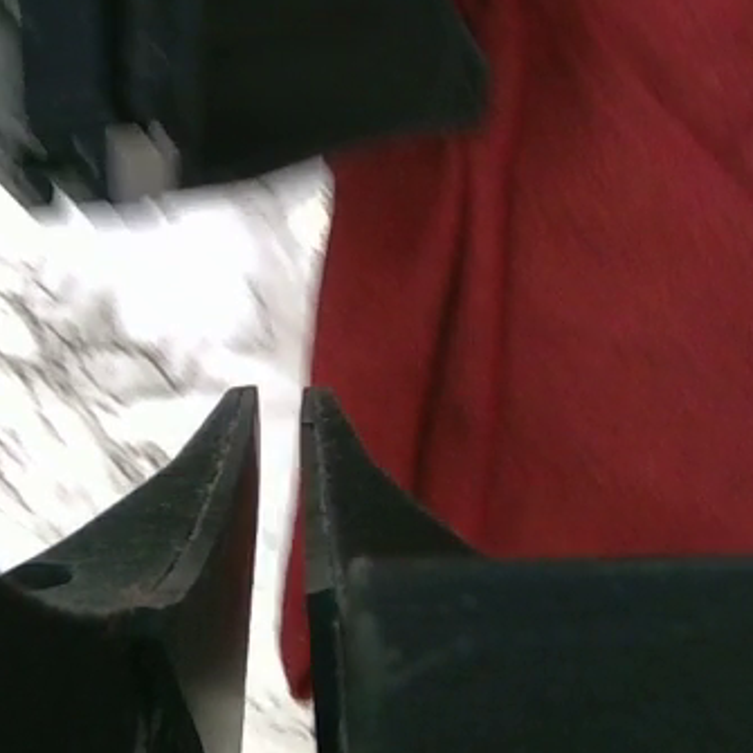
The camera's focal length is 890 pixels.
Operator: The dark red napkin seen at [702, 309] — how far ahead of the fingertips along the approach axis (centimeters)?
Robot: 2.9 cm more.
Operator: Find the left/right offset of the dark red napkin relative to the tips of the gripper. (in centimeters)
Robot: Roughly 8.3 cm right for the dark red napkin.
